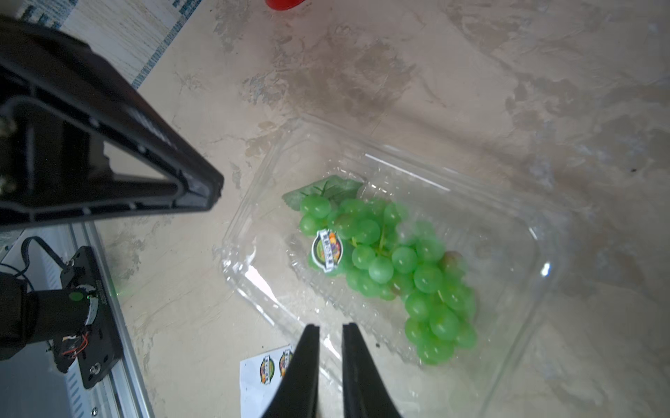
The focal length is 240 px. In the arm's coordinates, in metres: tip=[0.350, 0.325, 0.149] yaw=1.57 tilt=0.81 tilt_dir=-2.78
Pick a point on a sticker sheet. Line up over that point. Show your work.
Sticker sheet: pixel (266, 369)
Spot straight below the gripper: (382, 307)
Offset right in the image ≈ -0.123 m
Offset up in the image ≈ -0.063 m
Image right, in the arm's axes = (cos(yaw), sin(yaw)) = (cos(1.57), sin(1.57)) = (0.001, 1.000)
Image up, in the arm's axes = (-sin(yaw), cos(yaw)) = (-1.000, 0.001)
Move = offset right * image right + offset up * image up = -0.123 * (0.001, 1.000) + (-0.063) * (-1.000, 0.001) = (0.063, -0.123) m
Target = tip + move = (0.350, 0.325) + (0.063, -0.123) = (0.413, 0.202) m
Distance to move = sqrt(0.063^2 + (-0.123)^2) = 0.138 m
Lined up already (within 0.02 m)? 0.138 >= 0.02, so no
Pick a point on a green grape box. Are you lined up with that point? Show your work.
Green grape box: pixel (507, 224)
Spot straight below the gripper: (382, 307)
Offset right in the image ≈ 0.105 m
Offset up in the image ≈ 0.064 m
Image right, in the arm's axes = (cos(yaw), sin(yaw)) = (cos(1.57), sin(1.57)) = (0.001, 1.000)
Image up, in the arm's axes = (-sin(yaw), cos(yaw)) = (-1.000, 0.001)
Move = offset right * image right + offset up * image up = 0.105 * (0.001, 1.000) + 0.064 * (-1.000, 0.001) = (-0.064, 0.105) m
Target = tip + move = (0.350, 0.325) + (-0.064, 0.105) = (0.286, 0.430) m
Distance to move = sqrt((-0.064)^2 + 0.105^2) = 0.123 m
Lined up (within 0.02 m)? 0.123 >= 0.02, so no
